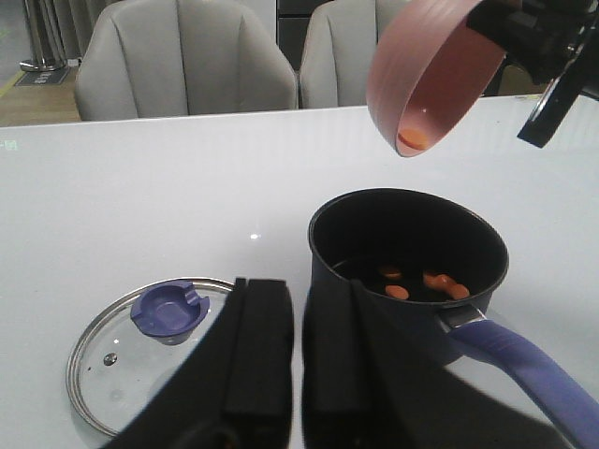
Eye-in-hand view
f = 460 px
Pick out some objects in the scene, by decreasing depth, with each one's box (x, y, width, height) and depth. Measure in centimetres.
- gray chair: [300, 0, 109, 109]; 117.2 cm
- gray chair: [75, 0, 223, 120]; 106.2 cm
- orange food piece: [378, 265, 24, 15]; 49.5 cm
- black cooking pot: [309, 189, 290, 260]; 48.3 cm
- orange food piece: [423, 272, 34, 20]; 47.0 cm
- orange food piece: [385, 285, 24, 15]; 46.4 cm
- orange food piece: [446, 283, 24, 17]; 45.3 cm
- glass pot lid: [66, 278, 167, 159]; 40.5 cm
- orange food piece: [398, 128, 32, 23]; 37.2 cm

